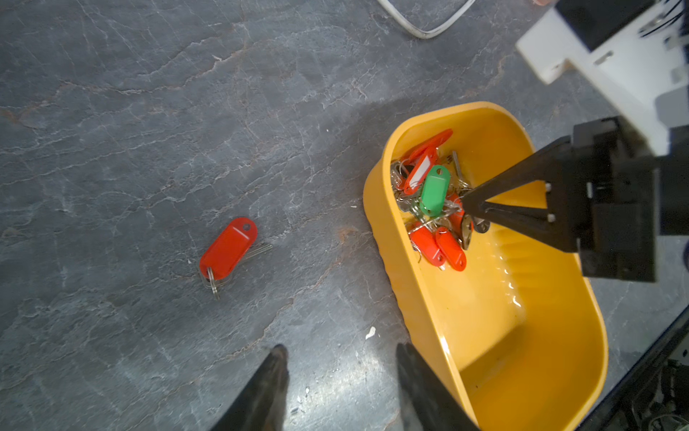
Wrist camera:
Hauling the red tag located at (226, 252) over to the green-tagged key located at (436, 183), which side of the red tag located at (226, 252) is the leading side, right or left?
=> right
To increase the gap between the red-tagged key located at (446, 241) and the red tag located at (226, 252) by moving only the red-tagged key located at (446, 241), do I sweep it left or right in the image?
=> right
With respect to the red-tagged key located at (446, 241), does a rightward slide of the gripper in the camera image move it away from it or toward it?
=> toward it
